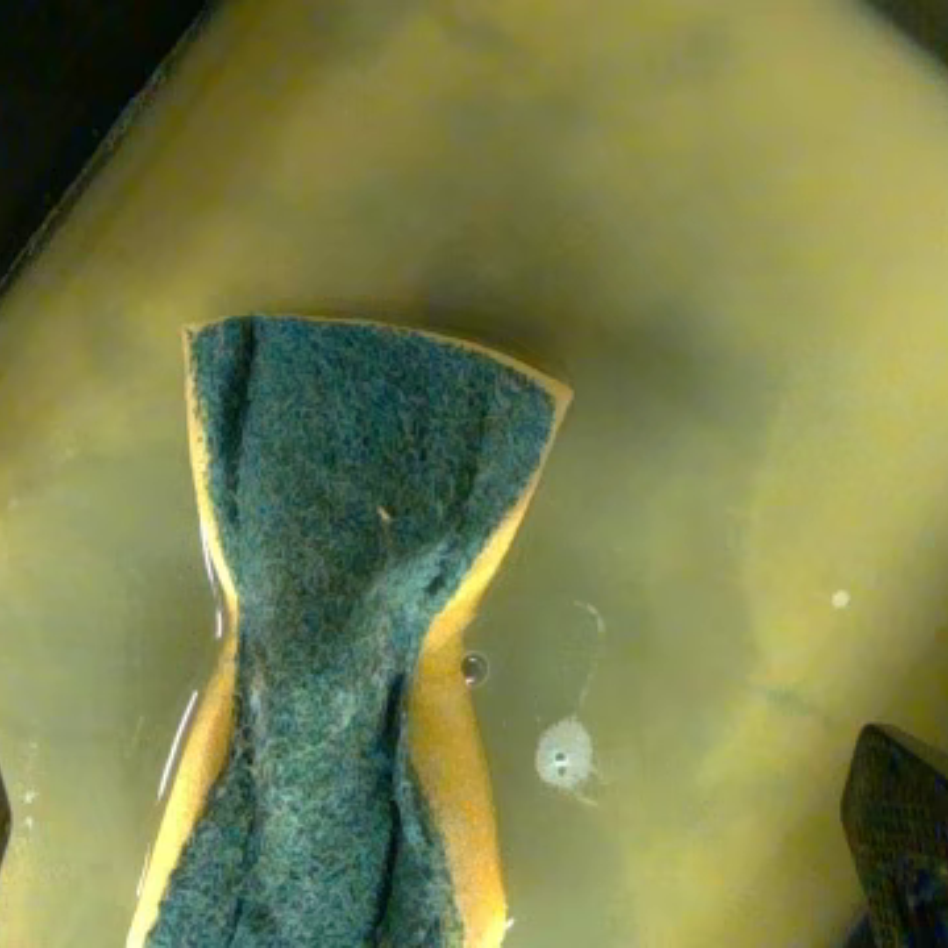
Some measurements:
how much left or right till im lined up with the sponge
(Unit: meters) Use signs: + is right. -0.007
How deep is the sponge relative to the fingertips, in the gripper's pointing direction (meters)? 0.030
